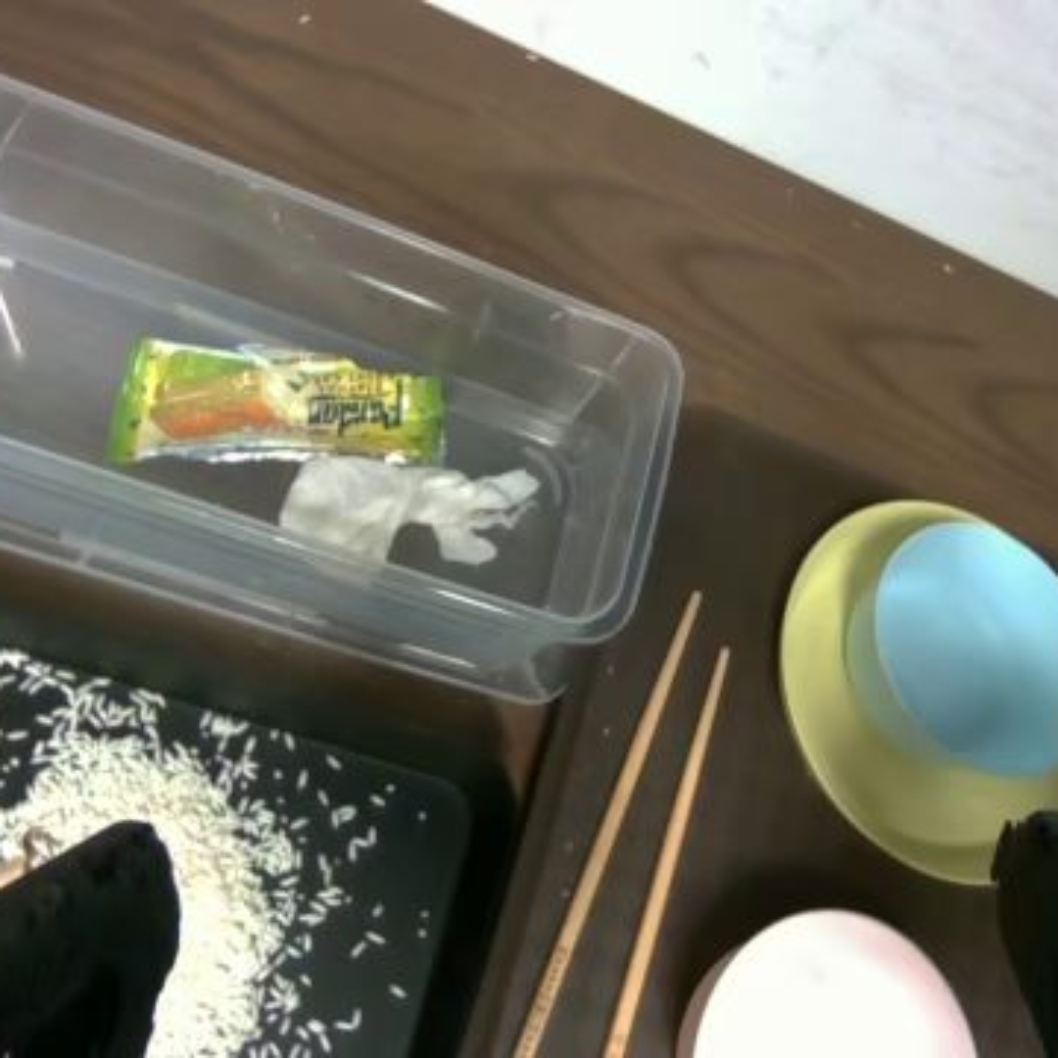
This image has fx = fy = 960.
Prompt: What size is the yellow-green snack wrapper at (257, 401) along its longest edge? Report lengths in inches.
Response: around 5.2 inches

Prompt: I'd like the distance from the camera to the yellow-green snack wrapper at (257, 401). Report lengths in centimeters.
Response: It's 40.8 centimeters away.

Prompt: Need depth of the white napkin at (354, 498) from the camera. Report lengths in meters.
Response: About 0.390 meters.

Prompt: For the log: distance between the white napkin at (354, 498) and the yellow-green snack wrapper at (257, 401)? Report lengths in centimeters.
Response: The distance is about 6.5 centimeters.

